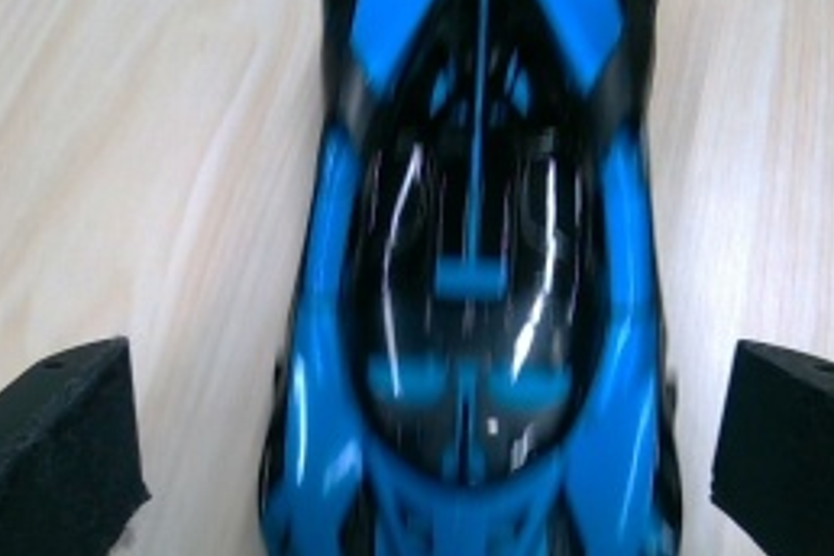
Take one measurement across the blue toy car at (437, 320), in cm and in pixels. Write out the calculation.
Physical size ≈ 5.4 cm
Endpoints: (292, 320), (661, 320)
Size in the image = 661 - 292 = 369 px
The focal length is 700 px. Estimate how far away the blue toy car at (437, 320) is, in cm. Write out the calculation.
Distance = focal length * physical size / size in the image = 700 * 5.4 / 369 = 10.2 cm
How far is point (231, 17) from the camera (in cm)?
18.5
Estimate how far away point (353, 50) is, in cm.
13.7
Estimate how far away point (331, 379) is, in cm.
10.1
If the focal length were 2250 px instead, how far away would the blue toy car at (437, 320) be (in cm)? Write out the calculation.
Distance = focal length * physical size / size in the image = 2250 * 5.4 / 369 = 32.9 cm
